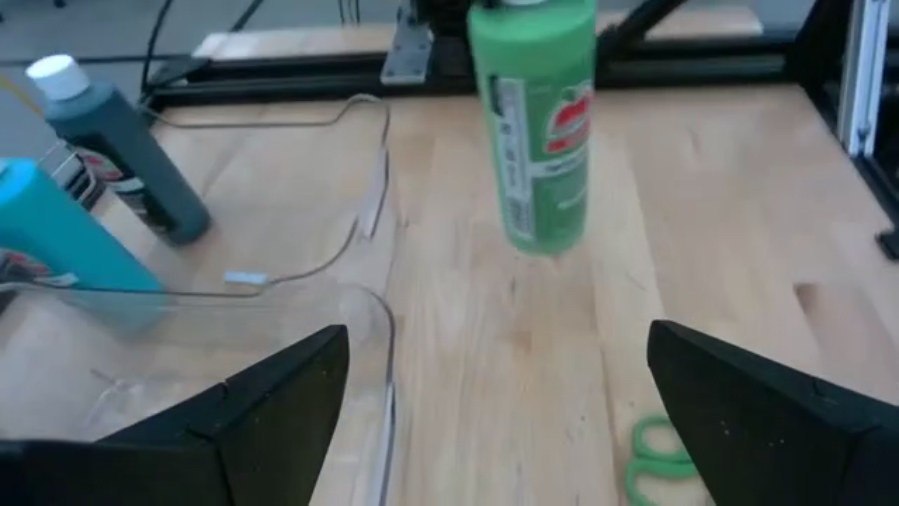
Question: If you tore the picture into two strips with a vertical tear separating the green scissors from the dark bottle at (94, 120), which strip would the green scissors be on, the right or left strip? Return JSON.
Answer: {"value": "right"}

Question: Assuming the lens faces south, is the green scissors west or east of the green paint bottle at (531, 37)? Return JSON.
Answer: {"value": "west"}

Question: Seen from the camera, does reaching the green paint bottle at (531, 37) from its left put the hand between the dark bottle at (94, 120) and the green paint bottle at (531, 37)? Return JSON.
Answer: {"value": "yes"}

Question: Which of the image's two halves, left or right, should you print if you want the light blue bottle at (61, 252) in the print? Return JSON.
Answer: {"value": "left"}

